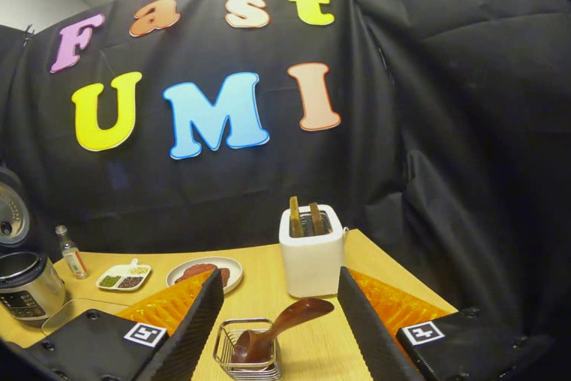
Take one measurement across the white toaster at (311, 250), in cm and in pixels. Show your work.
Actual span ≈ 11.5 cm
Edges: (281, 253), (343, 248)
Span in pixels = √((343 − 281)² + (253 − 248)²) = 62 px
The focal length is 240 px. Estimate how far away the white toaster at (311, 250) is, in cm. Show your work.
Distance from the camera = focal length × actual span / span in pixels = 240 × 11.5 / 62 = 44.5 cm
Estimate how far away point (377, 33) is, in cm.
87.8
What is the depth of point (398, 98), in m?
0.871
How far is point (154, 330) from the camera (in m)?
0.061
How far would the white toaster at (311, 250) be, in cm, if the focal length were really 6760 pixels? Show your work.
Distance from the camera = focal length × actual span / span in pixels = 6760 × 11.5 / 62 = 1253.9 cm
